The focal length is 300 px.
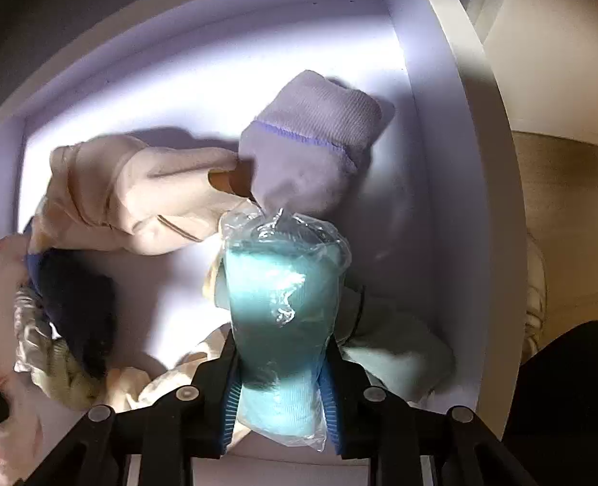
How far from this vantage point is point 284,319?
0.292 ft

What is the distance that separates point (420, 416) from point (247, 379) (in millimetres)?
63

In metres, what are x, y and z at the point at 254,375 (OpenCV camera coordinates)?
(-0.016, 0.048, 0.099)

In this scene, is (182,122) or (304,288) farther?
(182,122)

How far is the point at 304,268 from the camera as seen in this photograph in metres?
0.08

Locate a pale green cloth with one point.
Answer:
(401, 355)

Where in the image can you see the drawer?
(449, 164)

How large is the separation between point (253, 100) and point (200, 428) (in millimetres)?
192

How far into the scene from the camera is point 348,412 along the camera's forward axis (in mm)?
72

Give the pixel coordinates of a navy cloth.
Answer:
[74, 297]

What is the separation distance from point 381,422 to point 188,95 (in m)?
0.23

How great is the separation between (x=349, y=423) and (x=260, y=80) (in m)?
0.20

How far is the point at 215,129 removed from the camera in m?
0.19

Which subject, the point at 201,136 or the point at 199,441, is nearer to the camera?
the point at 199,441

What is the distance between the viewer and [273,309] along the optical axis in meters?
0.09

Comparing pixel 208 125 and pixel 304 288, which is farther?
pixel 208 125

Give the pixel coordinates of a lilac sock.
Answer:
(313, 136)

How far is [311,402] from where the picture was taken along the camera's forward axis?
102mm

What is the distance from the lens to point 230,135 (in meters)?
0.19

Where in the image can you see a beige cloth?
(137, 192)

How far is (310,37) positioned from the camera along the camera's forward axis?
0.578 feet

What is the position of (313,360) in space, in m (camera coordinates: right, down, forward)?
(0.005, 0.040, 0.095)
